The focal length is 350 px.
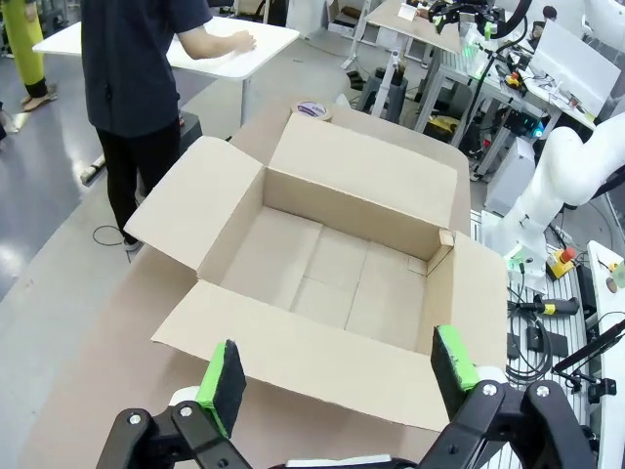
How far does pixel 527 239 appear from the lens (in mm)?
820

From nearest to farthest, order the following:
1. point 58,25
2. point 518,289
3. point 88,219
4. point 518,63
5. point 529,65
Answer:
point 518,289
point 88,219
point 529,65
point 518,63
point 58,25

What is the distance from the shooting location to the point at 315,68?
126.04 inches

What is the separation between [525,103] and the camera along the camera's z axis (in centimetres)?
188.1

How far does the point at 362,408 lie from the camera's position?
1.102 feet

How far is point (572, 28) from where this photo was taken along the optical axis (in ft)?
10.526

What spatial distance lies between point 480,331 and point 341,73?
3.267 metres

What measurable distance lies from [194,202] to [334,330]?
0.899 ft

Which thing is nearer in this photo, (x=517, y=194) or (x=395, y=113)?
(x=517, y=194)

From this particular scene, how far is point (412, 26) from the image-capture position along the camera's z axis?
1.875 metres

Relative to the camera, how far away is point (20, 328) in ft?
3.910

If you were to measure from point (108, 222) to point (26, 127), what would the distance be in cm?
142.4

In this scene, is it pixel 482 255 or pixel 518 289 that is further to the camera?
pixel 518 289

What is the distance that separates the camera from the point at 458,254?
1.827 ft

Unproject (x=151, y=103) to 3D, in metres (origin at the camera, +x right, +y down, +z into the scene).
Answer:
(-0.444, -0.380, 0.869)

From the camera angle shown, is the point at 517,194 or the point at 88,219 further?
the point at 517,194

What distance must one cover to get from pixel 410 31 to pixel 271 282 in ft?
6.210

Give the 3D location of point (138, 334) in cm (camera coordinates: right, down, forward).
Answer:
(-26.6, 14.7, 48.7)

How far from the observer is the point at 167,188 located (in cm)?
50.0

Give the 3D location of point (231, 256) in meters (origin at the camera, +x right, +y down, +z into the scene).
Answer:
(-0.133, 0.029, 0.586)

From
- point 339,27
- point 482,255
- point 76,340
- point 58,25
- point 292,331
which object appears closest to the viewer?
point 292,331

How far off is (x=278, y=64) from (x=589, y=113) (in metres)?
2.722

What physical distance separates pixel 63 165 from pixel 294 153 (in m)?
1.968
